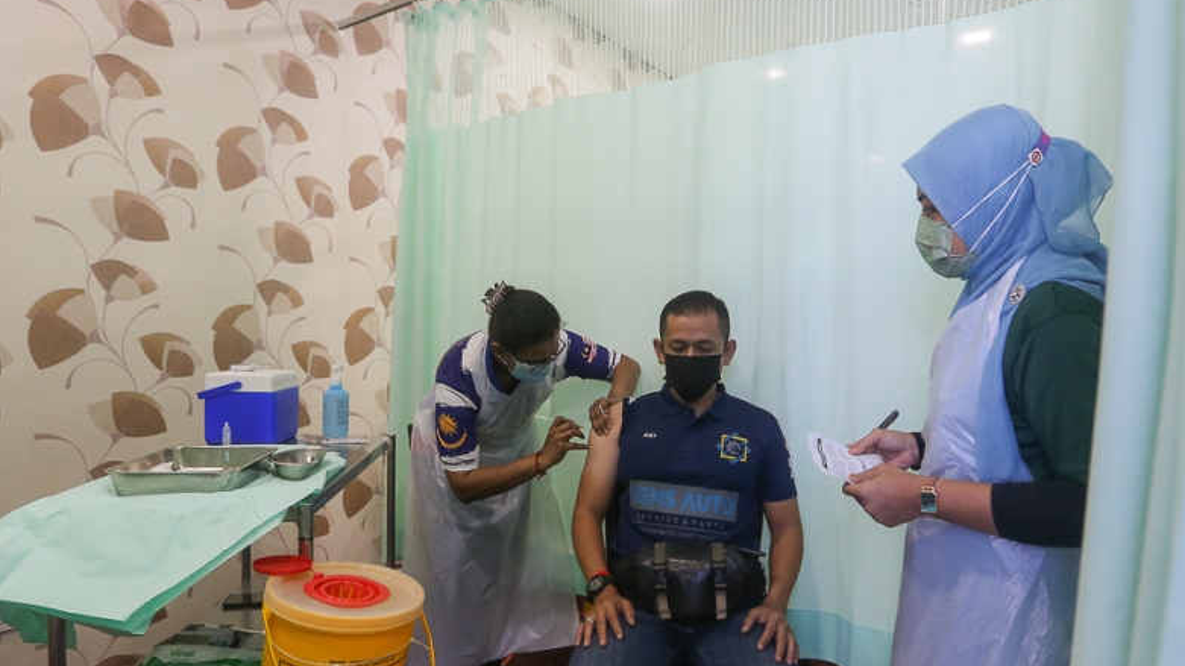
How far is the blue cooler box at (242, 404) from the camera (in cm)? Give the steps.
Edges: (198, 396), (299, 396)
Physical span ≈ 27.1 cm
Apparent span = 299 − 198 = 101 px
Focal length ≈ 680 px
Depth = focal length × physical span ÷ apparent span = 680 × 27.1 ÷ 101 = 182.5 cm
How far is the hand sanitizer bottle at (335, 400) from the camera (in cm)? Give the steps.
Edges: (336, 368), (335, 439)
Physical span ≈ 21.2 cm
Apparent span = √((336 − 335)² + (439 − 368)²) = 71 px
Depth = focal length × physical span ÷ apparent span = 680 × 21.2 ÷ 71 = 203.0 cm
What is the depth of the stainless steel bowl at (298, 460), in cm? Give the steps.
Edges: (269, 459), (324, 459)
Physical span ≈ 12.2 cm
Apparent span = 324 − 269 = 55 px
Depth = focal length × physical span ÷ apparent span = 680 × 12.2 ÷ 55 = 150.8 cm
